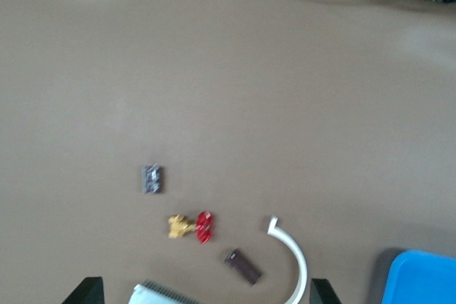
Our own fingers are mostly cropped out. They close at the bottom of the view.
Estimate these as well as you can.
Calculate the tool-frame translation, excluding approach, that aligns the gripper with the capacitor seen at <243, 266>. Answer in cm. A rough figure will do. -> 3 centimetres right and 14 centimetres down
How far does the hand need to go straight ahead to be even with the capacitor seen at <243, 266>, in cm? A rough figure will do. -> 41 centimetres
